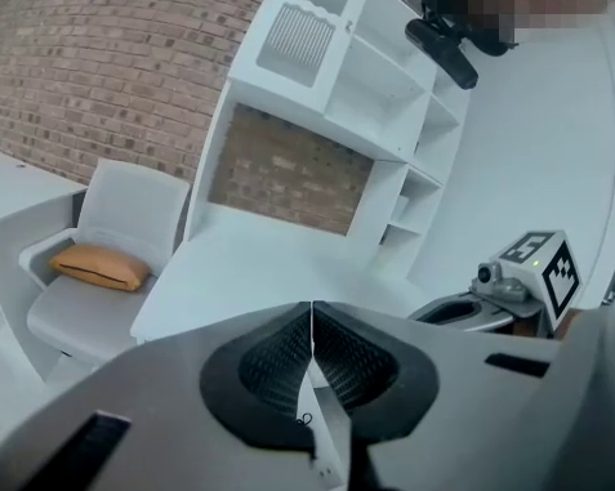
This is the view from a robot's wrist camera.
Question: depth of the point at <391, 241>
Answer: 103.8 centimetres

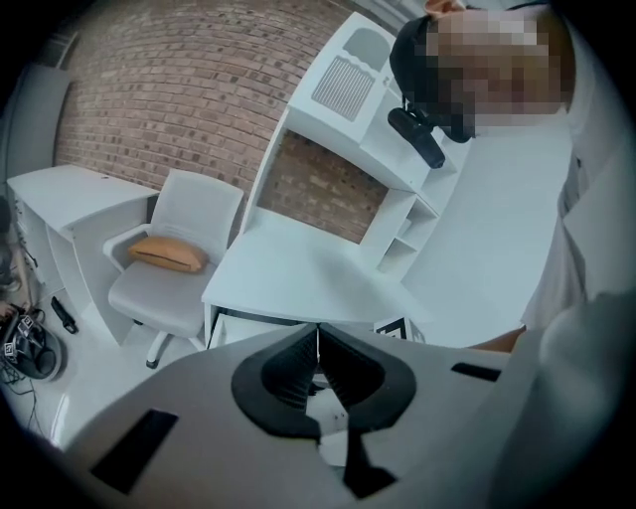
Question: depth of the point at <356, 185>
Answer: 88.4 centimetres

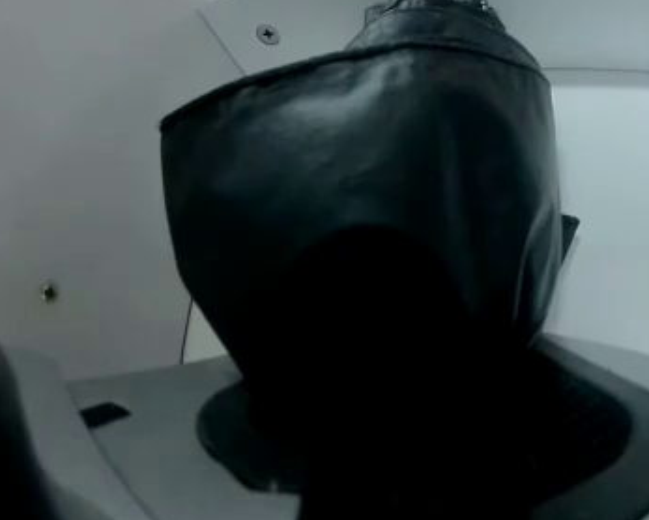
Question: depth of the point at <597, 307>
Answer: 8.0 centimetres

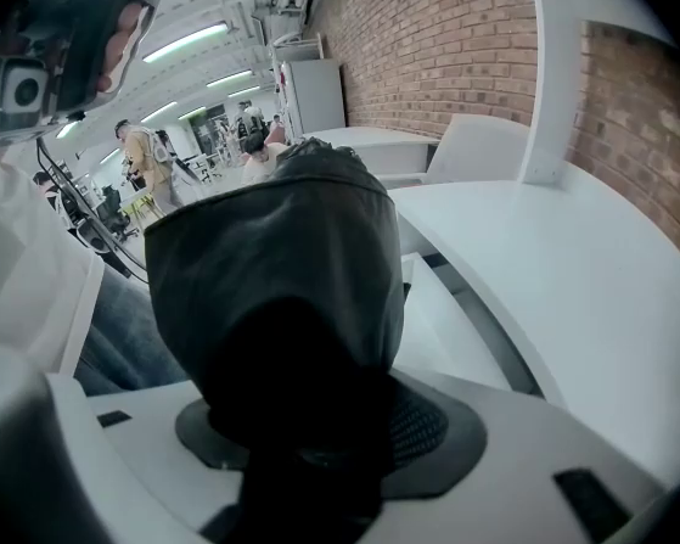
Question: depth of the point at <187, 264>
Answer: 5.3 centimetres

